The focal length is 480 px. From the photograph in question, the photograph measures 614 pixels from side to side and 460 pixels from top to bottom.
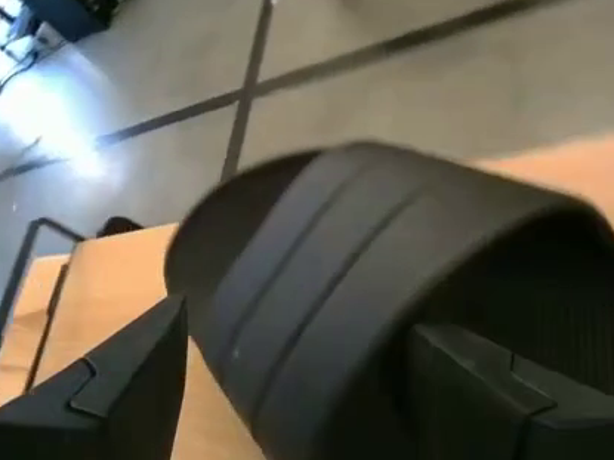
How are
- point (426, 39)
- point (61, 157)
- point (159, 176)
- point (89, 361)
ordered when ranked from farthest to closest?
point (61, 157)
point (159, 176)
point (426, 39)
point (89, 361)

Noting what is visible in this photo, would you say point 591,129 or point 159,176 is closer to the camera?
point 591,129

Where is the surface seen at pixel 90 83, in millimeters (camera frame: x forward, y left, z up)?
(2805, 1304, 887)

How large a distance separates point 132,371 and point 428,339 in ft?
0.164

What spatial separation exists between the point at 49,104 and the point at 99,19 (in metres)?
0.657

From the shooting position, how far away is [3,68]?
3732mm

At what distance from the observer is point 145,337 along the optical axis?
7.9 cm

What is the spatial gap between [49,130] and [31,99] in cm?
61.7

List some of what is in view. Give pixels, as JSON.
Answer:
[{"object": "wide strap", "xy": [370, 250]}]

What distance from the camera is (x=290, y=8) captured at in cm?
207.1

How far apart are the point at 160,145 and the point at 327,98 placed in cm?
83.4

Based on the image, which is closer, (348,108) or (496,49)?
(496,49)

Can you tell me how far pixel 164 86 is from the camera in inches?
91.76

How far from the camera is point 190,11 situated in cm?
254.9

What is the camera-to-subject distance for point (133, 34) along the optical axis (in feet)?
9.182

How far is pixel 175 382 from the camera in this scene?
0.089 m

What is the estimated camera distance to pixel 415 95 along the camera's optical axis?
1524mm

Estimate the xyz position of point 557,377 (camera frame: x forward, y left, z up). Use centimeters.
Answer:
(7.6, -3.6, -2.2)
